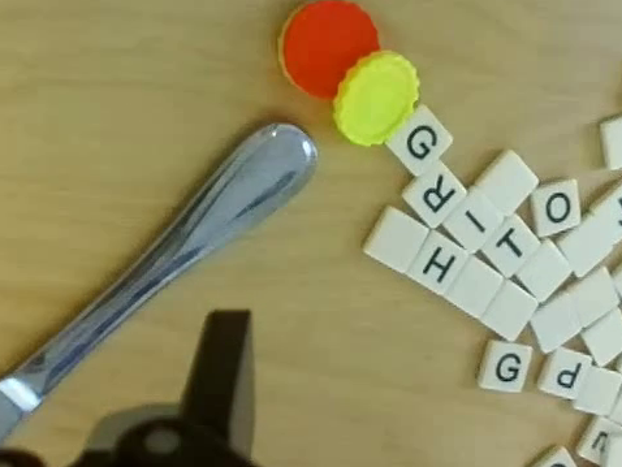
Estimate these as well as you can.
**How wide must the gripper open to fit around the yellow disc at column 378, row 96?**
It's about 3.3 centimetres across.

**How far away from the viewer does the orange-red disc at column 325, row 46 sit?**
Close to 30.1 centimetres.

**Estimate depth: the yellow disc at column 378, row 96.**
I'd estimate 31.2 centimetres.

